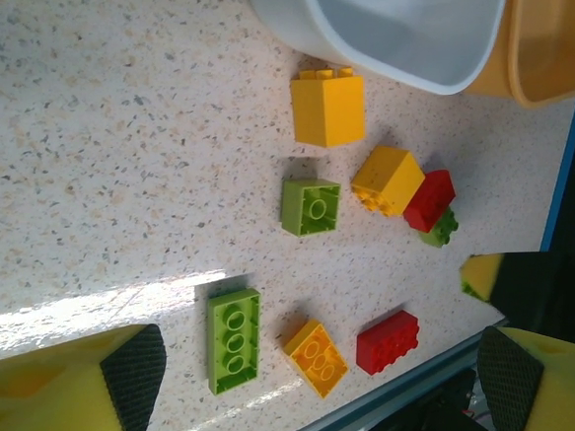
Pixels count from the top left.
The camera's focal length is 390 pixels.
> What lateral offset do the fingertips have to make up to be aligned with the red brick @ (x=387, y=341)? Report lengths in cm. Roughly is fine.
6cm right or so.
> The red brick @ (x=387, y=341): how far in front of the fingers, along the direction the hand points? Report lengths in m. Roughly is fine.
Around 0.18m forward.
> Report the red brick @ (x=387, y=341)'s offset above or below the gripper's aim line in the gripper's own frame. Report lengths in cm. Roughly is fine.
Move the gripper 19cm down.
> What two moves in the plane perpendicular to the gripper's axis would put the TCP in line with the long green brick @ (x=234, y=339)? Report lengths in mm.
The gripper should go 56mm left and 116mm down.
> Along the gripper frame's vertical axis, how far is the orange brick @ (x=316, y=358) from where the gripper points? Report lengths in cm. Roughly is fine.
It's 16cm down in the gripper's frame.
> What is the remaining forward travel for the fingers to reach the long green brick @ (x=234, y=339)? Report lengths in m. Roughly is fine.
The long green brick @ (x=234, y=339) is 0.11m ahead.
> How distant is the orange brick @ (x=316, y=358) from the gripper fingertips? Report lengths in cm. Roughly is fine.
Approximately 20cm.
